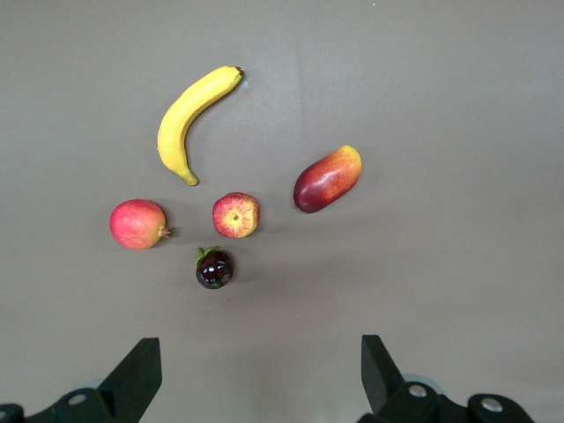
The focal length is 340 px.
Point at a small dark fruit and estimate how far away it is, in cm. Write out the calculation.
Pixel: (214, 269)
Endpoints: (214, 248), (214, 288)
Apparent size = 288 - 248 = 40 px
Real size ~ 6.2 cm
Distance = focal length * real size / apparent size = 340 * 6.2 / 40 = 52.7 cm
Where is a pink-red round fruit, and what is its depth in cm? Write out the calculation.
Pixel: (137, 225)
Endpoints: (111, 233), (164, 215)
Apparent size = sqrt((164 - 111)**2 + (233 - 215)**2) = 56 px
Real size ~ 7.8 cm
Distance = focal length * real size / apparent size = 340 * 7.8 / 56 = 47.4 cm
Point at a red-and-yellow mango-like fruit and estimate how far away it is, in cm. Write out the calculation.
Pixel: (327, 179)
Endpoints: (294, 201), (360, 159)
Apparent size = sqrt((360 - 294)**2 + (201 - 159)**2) = 78 px
Real size ~ 11.6 cm
Distance = focal length * real size / apparent size = 340 * 11.6 / 78 = 50.6 cm
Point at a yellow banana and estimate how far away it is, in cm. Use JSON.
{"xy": [188, 120], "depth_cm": 49.5}
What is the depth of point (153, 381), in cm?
14.2
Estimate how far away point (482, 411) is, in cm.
9.3
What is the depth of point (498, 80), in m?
0.522
